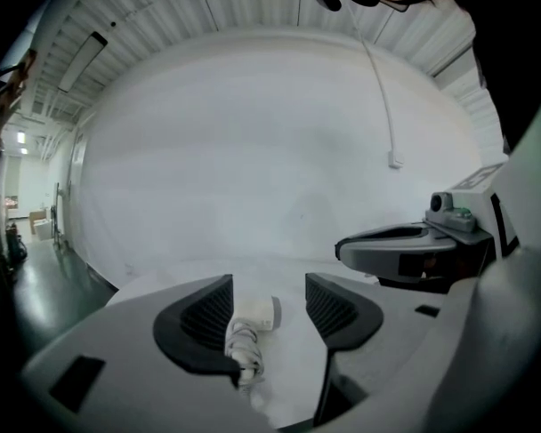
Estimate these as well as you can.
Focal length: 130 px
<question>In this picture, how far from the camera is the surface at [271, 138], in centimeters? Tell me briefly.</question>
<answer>The surface at [271, 138] is at a depth of 64.2cm.</answer>
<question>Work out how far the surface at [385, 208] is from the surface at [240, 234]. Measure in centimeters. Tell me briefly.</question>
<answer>distance from the surface at [385, 208] to the surface at [240, 234] is roughly 84.9cm</answer>
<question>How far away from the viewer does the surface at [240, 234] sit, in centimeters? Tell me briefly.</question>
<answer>Looking through the camera, the surface at [240, 234] is about 68.8cm away.</answer>
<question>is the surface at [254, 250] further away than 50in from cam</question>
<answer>no</answer>
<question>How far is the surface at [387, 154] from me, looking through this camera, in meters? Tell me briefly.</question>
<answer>Looking through the camera, the surface at [387, 154] is about 0.614m away.</answer>
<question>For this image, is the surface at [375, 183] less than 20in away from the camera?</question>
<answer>no</answer>
